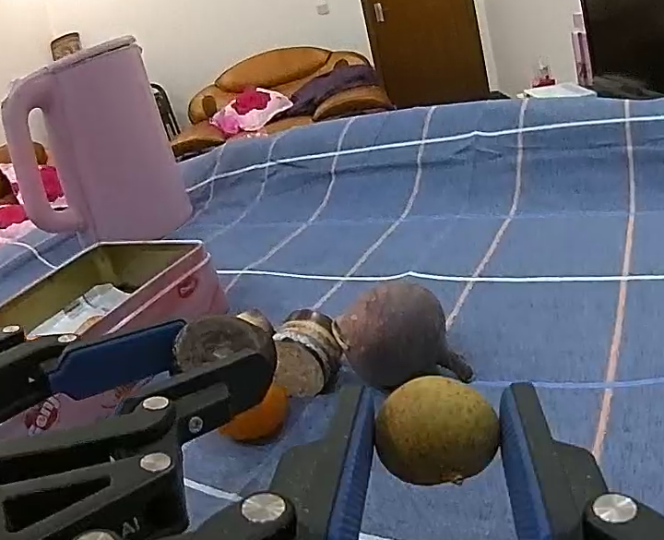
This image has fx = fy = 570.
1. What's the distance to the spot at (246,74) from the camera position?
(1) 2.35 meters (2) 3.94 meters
(2)
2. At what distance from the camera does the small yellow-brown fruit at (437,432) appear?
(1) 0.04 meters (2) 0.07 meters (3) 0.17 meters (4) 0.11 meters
(4)
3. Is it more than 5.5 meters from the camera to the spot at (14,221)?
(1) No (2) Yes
(1)
